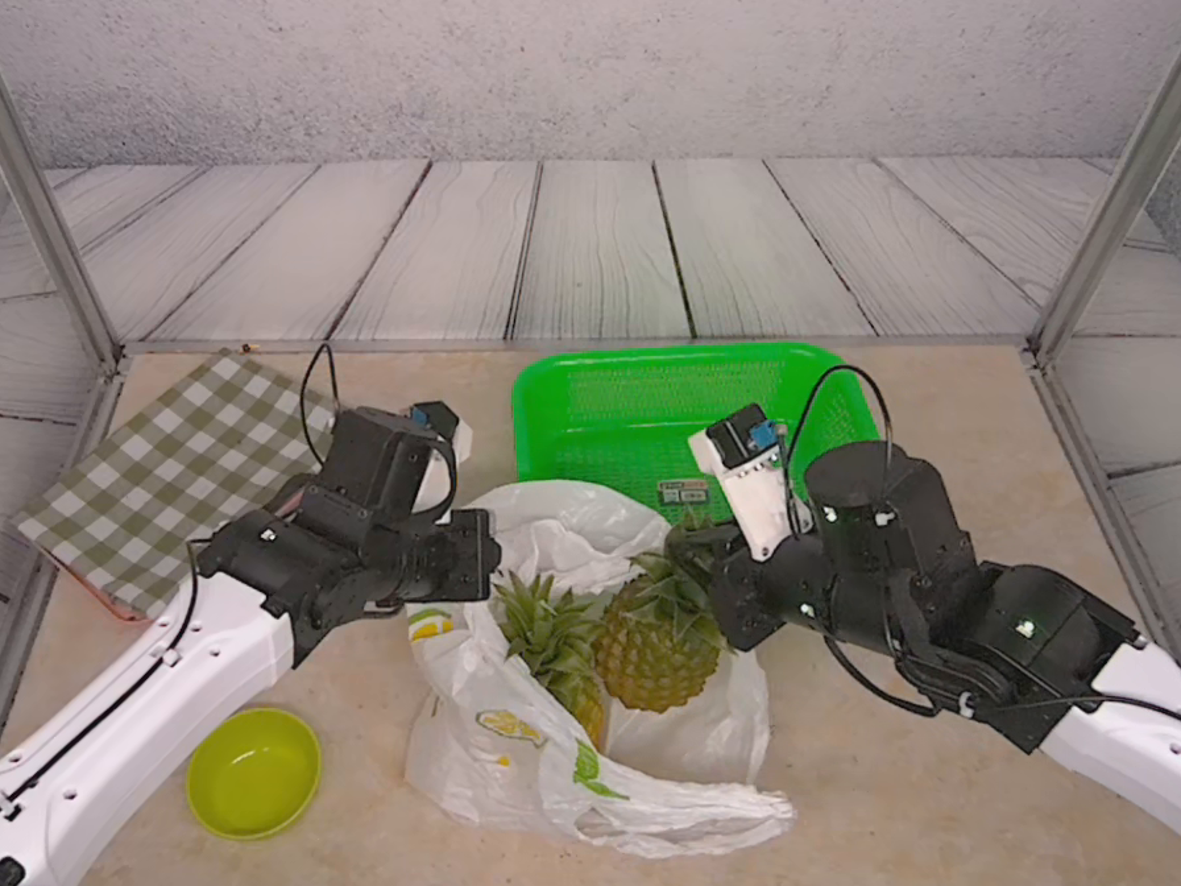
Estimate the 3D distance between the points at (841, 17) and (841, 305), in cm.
38.4
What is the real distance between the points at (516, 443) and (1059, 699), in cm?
61.5
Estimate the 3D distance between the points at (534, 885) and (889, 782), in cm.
32.9
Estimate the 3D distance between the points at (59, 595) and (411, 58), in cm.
65.2
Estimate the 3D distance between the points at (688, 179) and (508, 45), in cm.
25.4
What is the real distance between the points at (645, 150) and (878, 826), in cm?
70.0
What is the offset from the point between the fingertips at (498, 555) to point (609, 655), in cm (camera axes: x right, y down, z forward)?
8.8, 7.6, -2.1
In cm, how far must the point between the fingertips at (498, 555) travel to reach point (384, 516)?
19.6
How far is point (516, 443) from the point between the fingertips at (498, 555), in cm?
22.8
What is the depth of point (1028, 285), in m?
1.219
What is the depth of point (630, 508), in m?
0.874
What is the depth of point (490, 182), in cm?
110.2
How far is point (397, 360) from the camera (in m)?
1.233
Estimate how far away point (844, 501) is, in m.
0.525
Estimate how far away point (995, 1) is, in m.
0.950
